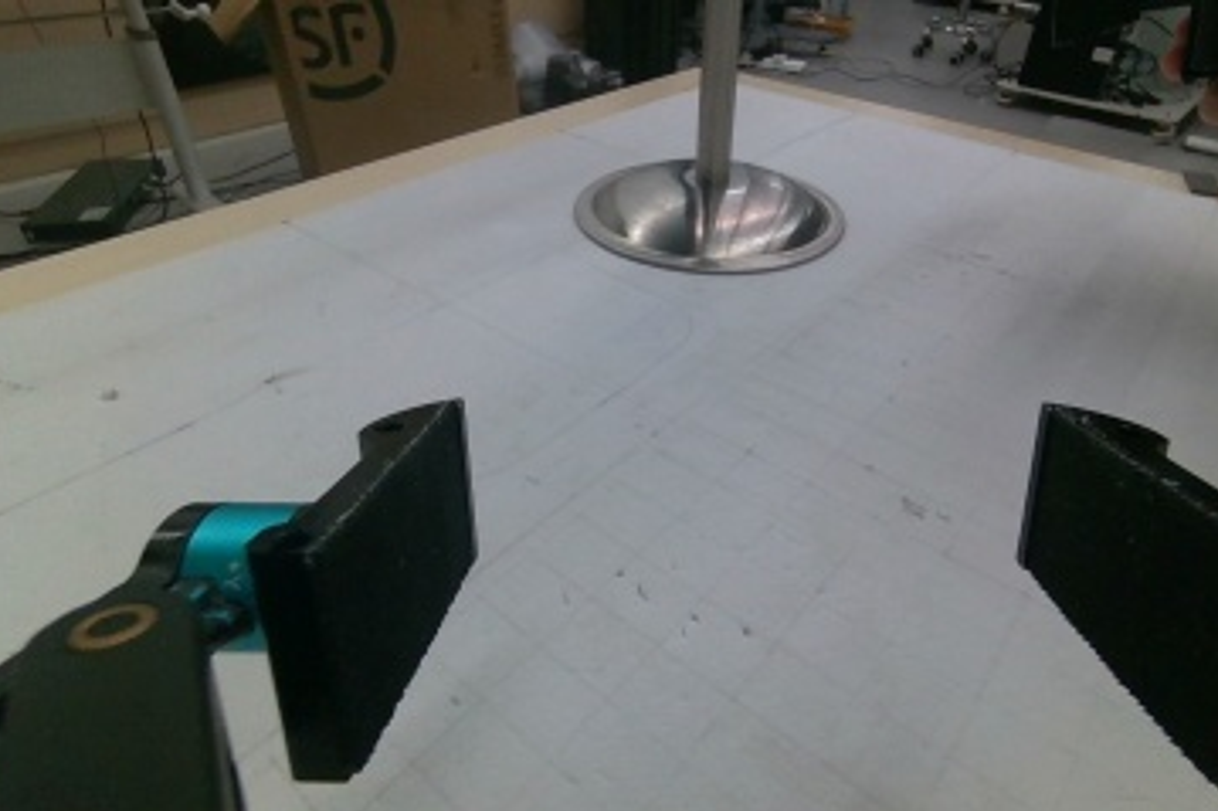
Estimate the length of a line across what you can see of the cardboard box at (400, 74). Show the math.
Physical size: about 54.1 cm
Endpoints: (280, 89), (509, 62)
Size in pixels = sqrt((509 - 280)^2 + (89 - 62)^2) = 231 px
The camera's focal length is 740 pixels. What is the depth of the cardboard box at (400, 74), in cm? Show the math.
Distance from the camera = focal length * physical size / size in pixels = 740 * 54.1 / 231 = 173.3 cm
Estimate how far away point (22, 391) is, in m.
0.269
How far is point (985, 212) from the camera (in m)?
0.433
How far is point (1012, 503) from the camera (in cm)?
24.1
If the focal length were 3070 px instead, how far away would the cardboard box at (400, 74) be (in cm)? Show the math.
Distance from the camera = focal length * physical size / size in pixels = 3070 * 54.1 / 231 = 719.0 cm
